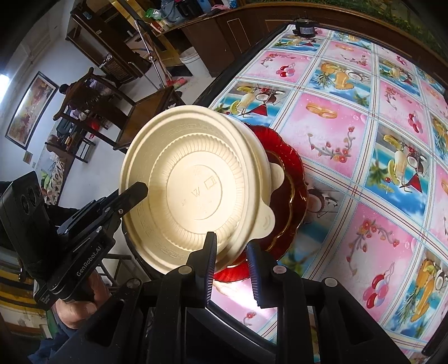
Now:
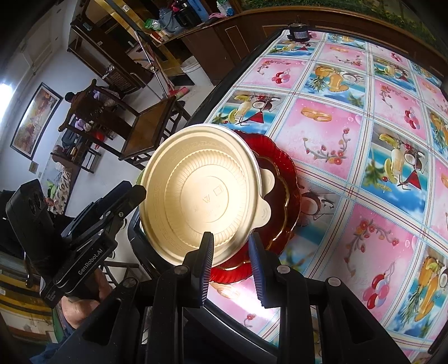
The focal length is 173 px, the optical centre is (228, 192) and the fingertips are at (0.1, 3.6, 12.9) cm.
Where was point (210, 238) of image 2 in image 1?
[214, 239]
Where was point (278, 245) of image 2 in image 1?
[283, 243]
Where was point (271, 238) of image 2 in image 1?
[275, 235]
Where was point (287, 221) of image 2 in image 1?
[292, 218]
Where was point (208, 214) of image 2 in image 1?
[197, 210]
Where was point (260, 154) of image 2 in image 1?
[265, 147]
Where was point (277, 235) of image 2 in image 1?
[281, 232]
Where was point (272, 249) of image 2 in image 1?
[276, 247]
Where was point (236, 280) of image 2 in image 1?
[238, 278]
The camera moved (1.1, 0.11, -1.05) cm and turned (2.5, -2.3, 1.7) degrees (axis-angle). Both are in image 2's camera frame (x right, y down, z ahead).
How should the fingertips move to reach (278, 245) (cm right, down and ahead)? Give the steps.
In image 1: (283, 243)
Lens distortion: small
Without the rotation = (283, 243) rotated by (-2.5, 2.3, -1.7) degrees = (293, 250)
Shift in x = 293 - 278 = 15 px
Pixels from centre = 293 - 228 = 65 px
Depth = (focal length * move right - pixels from centre * move ahead) / shift = (173 * 1.1 - 65 * (-1.05)) / 15 = (190.3 - (-68.25)) / 15 = 258.55 / 15 = 17.2 cm
Right of the camera ≈ 5.3 cm
Down from the camera ≈ 5.6 cm
Offset = (right, down, depth) - fingertips = (5.3, 5.6, 17.2) - (0.1, 3.6, 12.9) = (5.2, 2.0, 4.3) cm
Between the fingers? no
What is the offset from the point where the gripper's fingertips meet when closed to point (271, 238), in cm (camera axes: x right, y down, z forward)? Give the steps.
In image 1: (275, 235)
Lens distortion: small
Without the rotation = (275, 235) rotated by (-2.5, 2.3, -1.7) degrees = (285, 242)
Shift in x = 285 - 271 = 14 px
Pixels from centre = 285 - 228 = 57 px
Depth = (focal length * move right - pixels from centre * move ahead) / shift = (173 * 1.1 - 57 * (-1.05)) / 14 = (190.3 - (-59.85)) / 14 = 250.15 / 14 = 17.9 cm
Right of the camera ≈ 4.6 cm
Down from the camera ≈ 4.9 cm
Offset = (right, down, depth) - fingertips = (4.6, 4.9, 17.9) - (0.1, 3.6, 12.9) = (4.5, 1.3, 5.0) cm
Between the fingers? no
